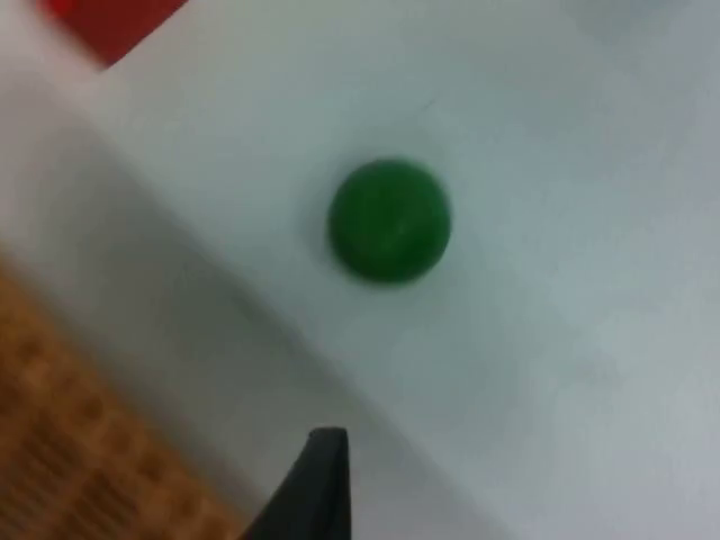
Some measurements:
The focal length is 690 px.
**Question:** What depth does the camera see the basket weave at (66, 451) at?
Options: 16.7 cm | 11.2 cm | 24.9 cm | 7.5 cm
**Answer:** 24.9 cm

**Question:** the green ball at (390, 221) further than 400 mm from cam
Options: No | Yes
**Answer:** No

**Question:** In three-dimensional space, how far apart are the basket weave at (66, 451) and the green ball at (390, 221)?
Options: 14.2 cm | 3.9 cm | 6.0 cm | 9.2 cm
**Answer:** 14.2 cm

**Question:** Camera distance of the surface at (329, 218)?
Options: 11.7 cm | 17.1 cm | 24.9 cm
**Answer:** 24.9 cm

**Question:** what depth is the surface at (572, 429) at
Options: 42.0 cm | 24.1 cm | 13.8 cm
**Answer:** 24.1 cm

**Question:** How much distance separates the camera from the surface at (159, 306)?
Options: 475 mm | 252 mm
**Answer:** 252 mm

